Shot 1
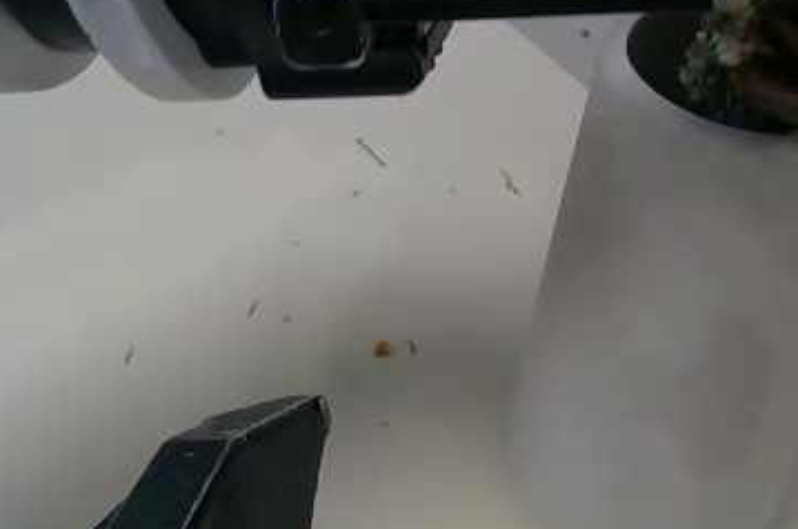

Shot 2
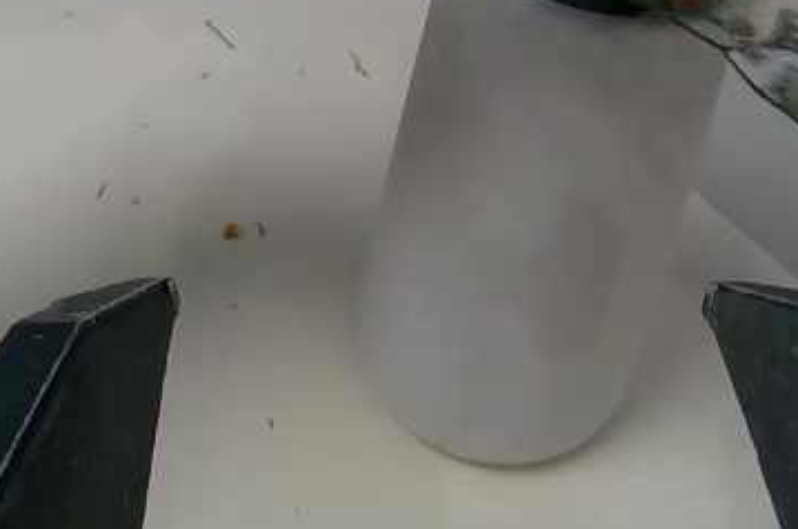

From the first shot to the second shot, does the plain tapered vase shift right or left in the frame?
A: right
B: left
B
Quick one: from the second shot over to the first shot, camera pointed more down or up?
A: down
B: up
B
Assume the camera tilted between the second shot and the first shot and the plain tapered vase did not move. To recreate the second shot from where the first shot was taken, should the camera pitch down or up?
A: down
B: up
A
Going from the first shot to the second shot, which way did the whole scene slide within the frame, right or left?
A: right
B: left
B
